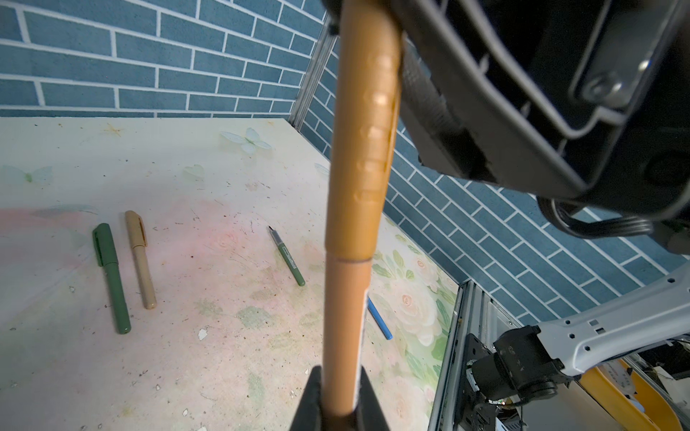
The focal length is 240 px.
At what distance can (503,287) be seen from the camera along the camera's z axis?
0.676m

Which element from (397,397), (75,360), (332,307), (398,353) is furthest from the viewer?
(398,353)

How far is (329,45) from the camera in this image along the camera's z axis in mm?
680

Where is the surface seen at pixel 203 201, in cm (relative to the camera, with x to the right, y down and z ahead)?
(-22.6, -5.4, 41.3)

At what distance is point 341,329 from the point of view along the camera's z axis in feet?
0.203

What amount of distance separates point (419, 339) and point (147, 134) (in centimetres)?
61.7

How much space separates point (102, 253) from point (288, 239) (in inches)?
9.88

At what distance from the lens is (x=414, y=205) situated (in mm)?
727

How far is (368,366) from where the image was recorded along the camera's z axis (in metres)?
0.371

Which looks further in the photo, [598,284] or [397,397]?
[598,284]

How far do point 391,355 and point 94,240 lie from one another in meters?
0.443

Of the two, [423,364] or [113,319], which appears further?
[423,364]

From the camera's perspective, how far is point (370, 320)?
1.406ft

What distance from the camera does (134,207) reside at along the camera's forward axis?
34.7 cm

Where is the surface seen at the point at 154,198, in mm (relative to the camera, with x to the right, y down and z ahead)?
(-277, -53, 370)

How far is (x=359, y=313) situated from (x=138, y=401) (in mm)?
287

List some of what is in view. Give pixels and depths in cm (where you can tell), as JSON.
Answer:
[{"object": "orange-brown pen", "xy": [345, 317], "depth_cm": 6.1}, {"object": "desk", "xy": [187, 355], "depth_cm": 27.1}, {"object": "amber cap", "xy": [364, 149]}]

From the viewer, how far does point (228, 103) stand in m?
0.597
